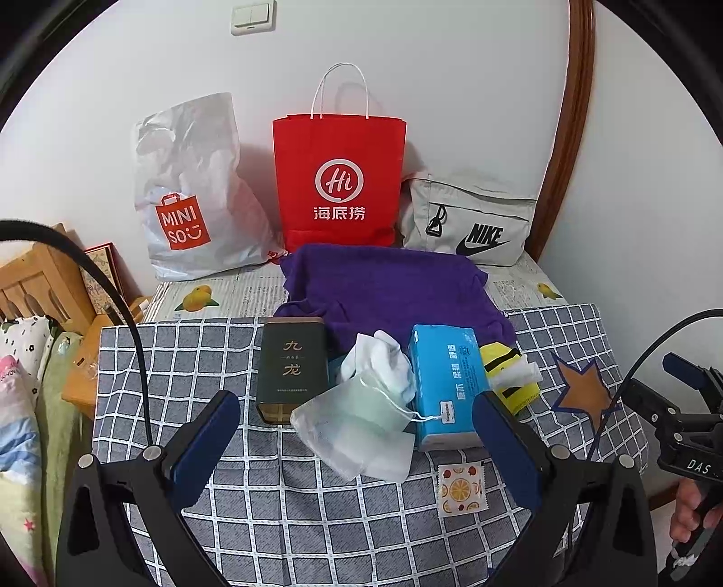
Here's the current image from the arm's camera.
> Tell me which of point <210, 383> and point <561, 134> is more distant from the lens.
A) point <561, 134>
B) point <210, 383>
A)
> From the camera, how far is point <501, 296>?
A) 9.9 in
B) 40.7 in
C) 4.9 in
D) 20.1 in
D)
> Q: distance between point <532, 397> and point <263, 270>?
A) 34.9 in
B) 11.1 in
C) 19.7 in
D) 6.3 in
C)
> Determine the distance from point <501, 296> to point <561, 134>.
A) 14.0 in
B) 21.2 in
B)
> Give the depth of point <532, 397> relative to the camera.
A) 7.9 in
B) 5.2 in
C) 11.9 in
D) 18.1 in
C)
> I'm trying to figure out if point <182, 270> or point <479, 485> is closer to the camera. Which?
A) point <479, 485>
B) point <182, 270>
A)
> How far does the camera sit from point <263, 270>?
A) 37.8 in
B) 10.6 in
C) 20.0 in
C)
